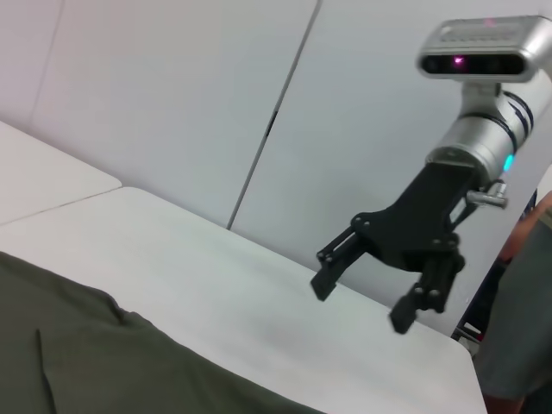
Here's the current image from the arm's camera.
nearer to lens (the spot at pixel <424, 219> / the spot at pixel <253, 157>)	the spot at pixel <424, 219>
distant one of the spot at pixel <372, 14>, the spot at pixel <92, 364>	the spot at pixel <372, 14>
the spot at pixel <13, 29> z distance from camera	87.1 cm
Euclidean the spot at pixel <139, 200>–the spot at pixel <188, 27>	27.6 cm
the spot at pixel <139, 200> range from camera	81.9 cm
depth of the spot at pixel <188, 27>	80.7 cm
